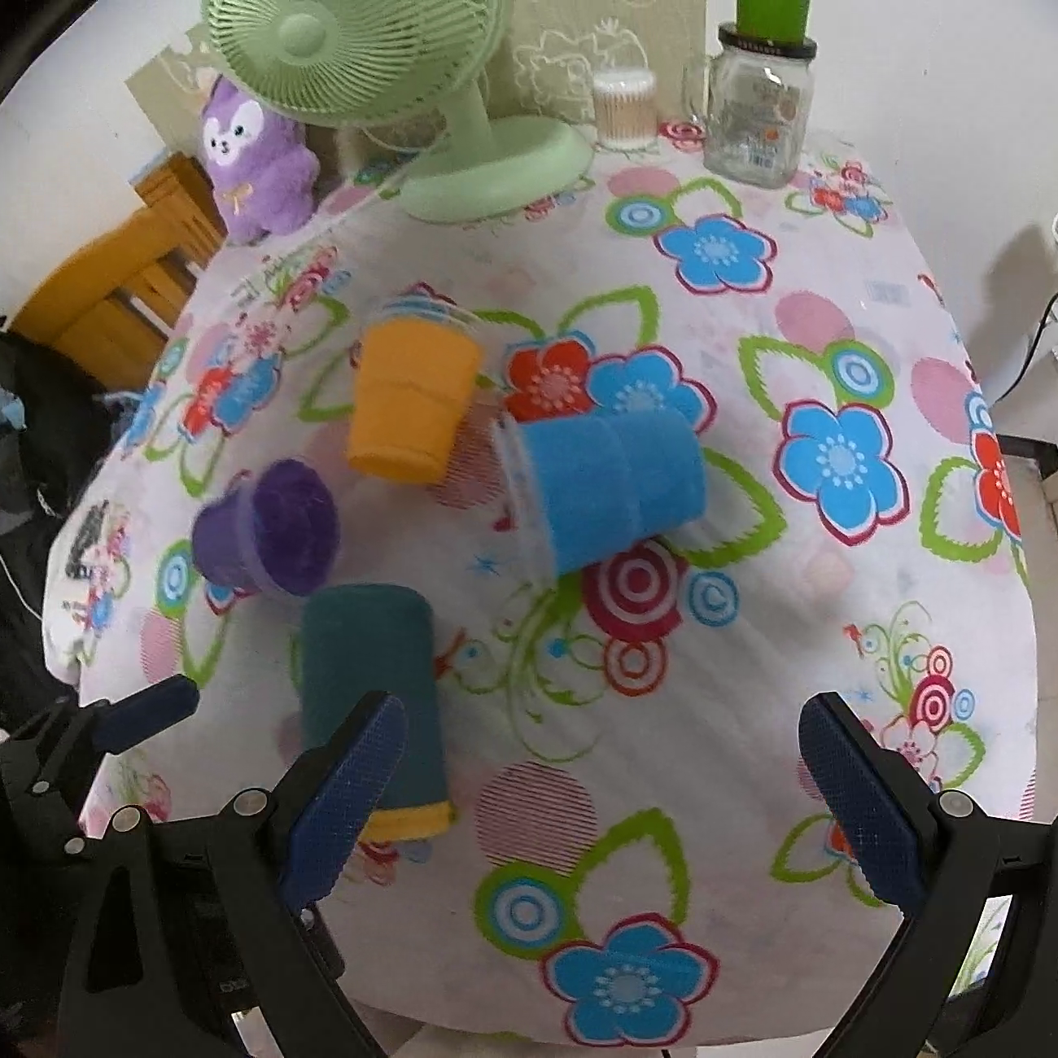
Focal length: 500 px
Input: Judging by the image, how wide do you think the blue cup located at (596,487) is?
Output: 5.7 centimetres
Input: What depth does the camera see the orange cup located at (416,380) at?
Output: 21.4 centimetres
